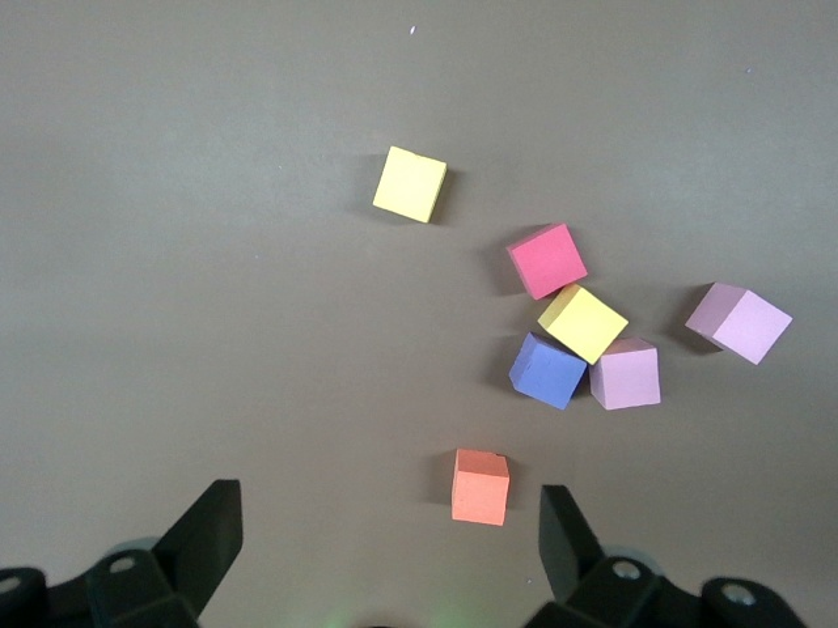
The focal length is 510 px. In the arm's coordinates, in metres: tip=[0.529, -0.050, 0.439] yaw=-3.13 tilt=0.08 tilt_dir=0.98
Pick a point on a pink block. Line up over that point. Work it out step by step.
Pink block: at (545, 258)
Where the gripper would land: (432, 312)
Error right in the image ≈ 0.120 m
Error up in the image ≈ 0.064 m
Image right, in the arm's axes = (cos(yaw), sin(yaw)) = (cos(-3.13), sin(-3.13)) = (-1.000, -0.012)
Image up, in the arm's axes = (-sin(yaw), cos(yaw)) = (0.012, -1.000)
Move = error right · image right + error up · image up = 0.120 · (-1.000, -0.012) + 0.064 · (0.012, -1.000) = (-0.119, -0.065) m
New position = tip + move = (0.529, -0.050) + (-0.119, -0.065) = (0.410, -0.115) m
Length of the move = √((-0.119)² + (-0.065)²) = 0.136 m
Lined up before moving (within 0.02 m)? 0.136 ≥ 0.02, so no
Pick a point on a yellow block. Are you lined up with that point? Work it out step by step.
Yellow block: at (411, 177)
Where the gripper would land: (432, 312)
Error right in the image ≈ -0.017 m
Error up in the image ≈ 0.149 m
Image right, in the arm's axes = (cos(yaw), sin(yaw)) = (cos(-3.13), sin(-3.13)) = (-1.000, -0.012)
Image up, in the arm's axes = (-sin(yaw), cos(yaw)) = (0.012, -1.000)
Move = error right · image right + error up · image up = -0.017 · (-1.000, -0.012) + 0.149 · (0.012, -1.000) = (0.019, -0.149) m
New position = tip + move = (0.529, -0.050) + (0.019, -0.149) = (0.548, -0.199) m
Length of the move = √(0.019² + (-0.149)²) = 0.150 m
Lined up (within 0.02 m)? 0.150 ≥ 0.02, so no
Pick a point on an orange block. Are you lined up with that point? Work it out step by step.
Orange block: at (481, 471)
Where the gripper would land: (432, 312)
Error right in the image ≈ 0.054 m
Error up in the image ≈ -0.181 m
Image right, in the arm's axes = (cos(yaw), sin(yaw)) = (cos(-3.13), sin(-3.13)) = (-1.000, -0.012)
Image up, in the arm's axes = (-sin(yaw), cos(yaw)) = (0.012, -1.000)
Move = error right · image right + error up · image up = 0.054 · (-1.000, -0.012) + (-0.181) · (0.012, -1.000) = (-0.056, 0.180) m
New position = tip + move = (0.529, -0.050) + (-0.056, 0.180) = (0.473, 0.130) m
Length of the move = √((-0.056)² + 0.180²) = 0.189 m
Lined up (within 0.02 m)? 0.189 ≥ 0.02, so no
